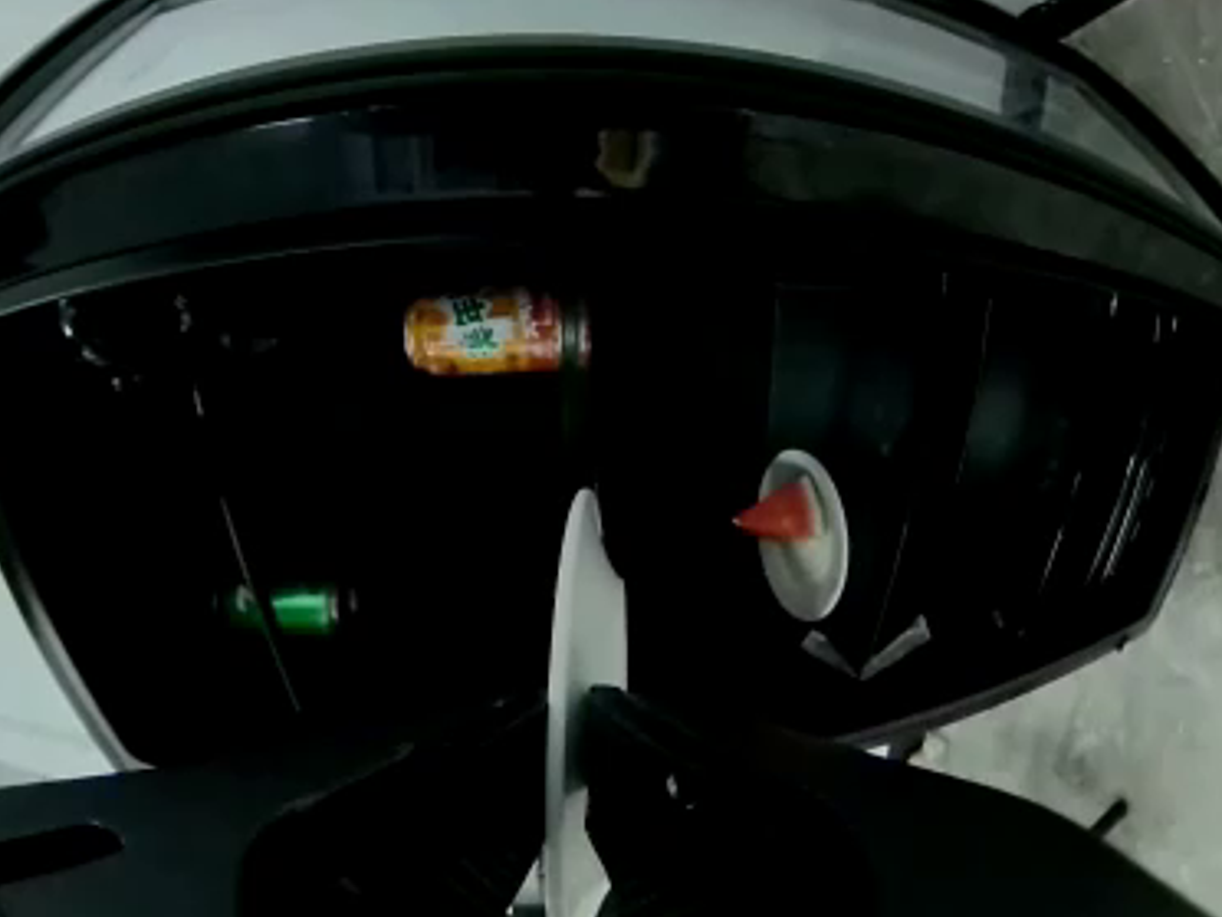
The breadth of the orange can is about 55 mm.
Lengthwise, the orange can comes in at around 122 mm.
Along the camera's viewing axis, the orange can is 322 mm out.
